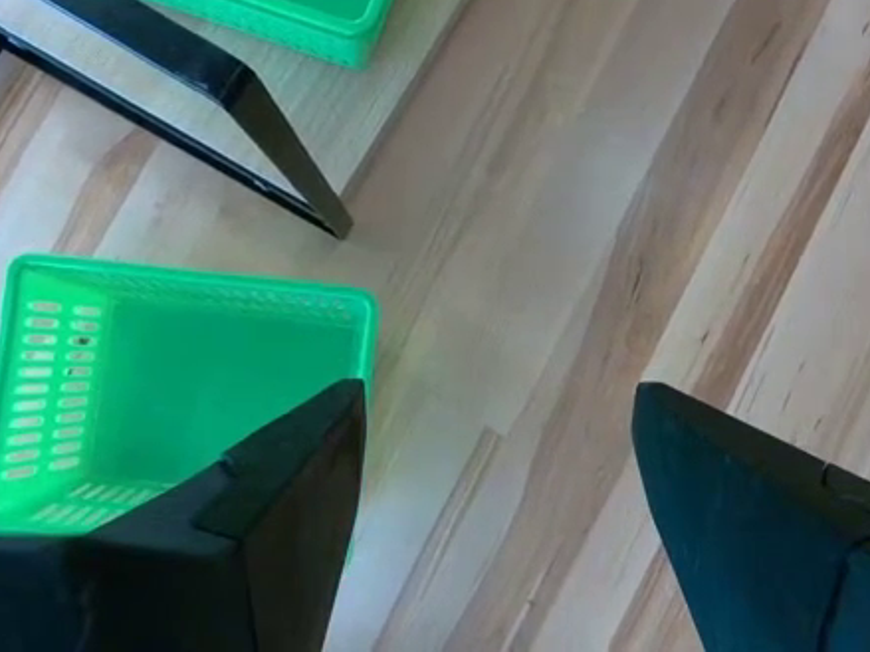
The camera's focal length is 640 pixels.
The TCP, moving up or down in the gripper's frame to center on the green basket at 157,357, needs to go 77 millimeters down.
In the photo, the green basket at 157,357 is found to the left of the gripper.
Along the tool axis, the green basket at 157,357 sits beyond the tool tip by 186 millimeters.
